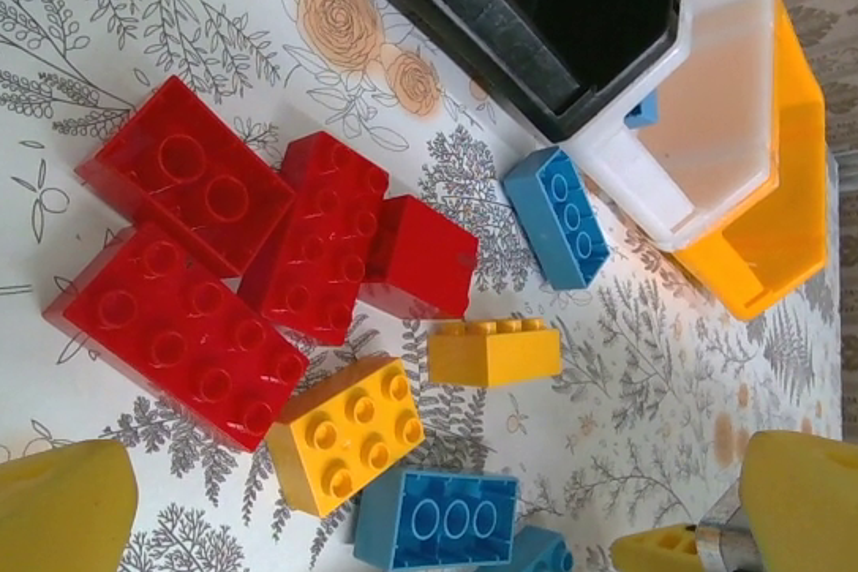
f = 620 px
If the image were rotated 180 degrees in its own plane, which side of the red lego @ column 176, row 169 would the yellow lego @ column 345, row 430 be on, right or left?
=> left
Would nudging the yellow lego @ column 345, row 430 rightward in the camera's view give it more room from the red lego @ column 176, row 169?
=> yes
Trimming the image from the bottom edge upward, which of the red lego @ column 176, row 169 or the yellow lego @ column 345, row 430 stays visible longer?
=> the red lego
